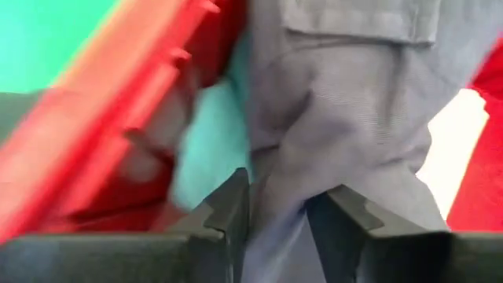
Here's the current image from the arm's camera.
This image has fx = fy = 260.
### Move the end effector until it points at the grey garment @ 283,173 — how far in each direction, sideways and vertical?
right by 0.001m / up by 0.014m

